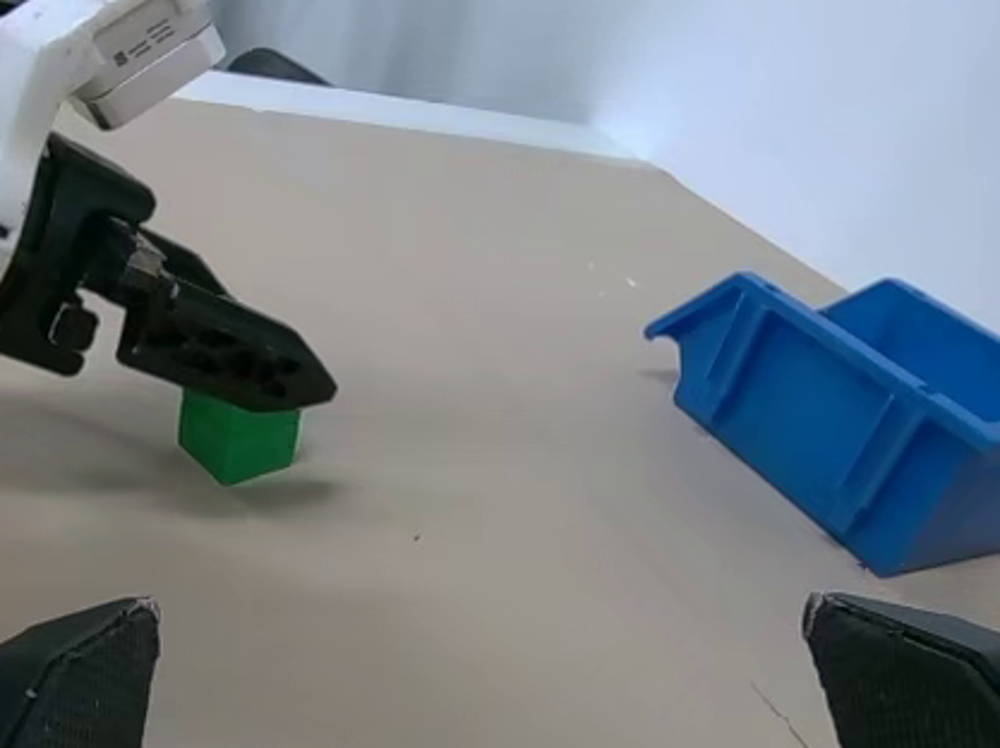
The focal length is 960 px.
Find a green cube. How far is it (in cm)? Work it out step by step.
Location: (238, 442)
Opposite edges: (181, 433), (294, 453)
Apparent span = sqrt((294 - 181)^2 + (453 - 433)^2) = 115 px
Real span ≈ 4.1 cm
Distance = focal length * real span / apparent span = 960 * 4.1 / 115 = 34.2 cm
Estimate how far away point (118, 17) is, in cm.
23.7
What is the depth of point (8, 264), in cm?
25.6
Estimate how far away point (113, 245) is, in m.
0.263
